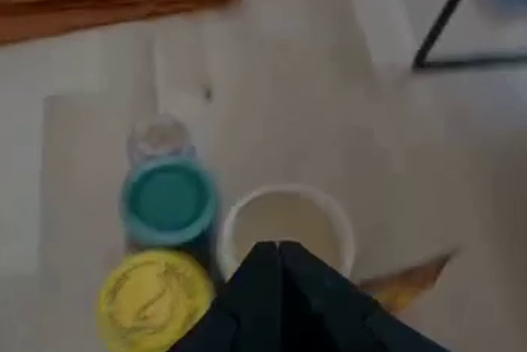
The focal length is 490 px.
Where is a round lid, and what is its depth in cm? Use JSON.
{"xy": [156, 295], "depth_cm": 20.3}
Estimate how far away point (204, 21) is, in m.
0.408
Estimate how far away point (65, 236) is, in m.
0.326
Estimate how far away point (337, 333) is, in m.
0.065
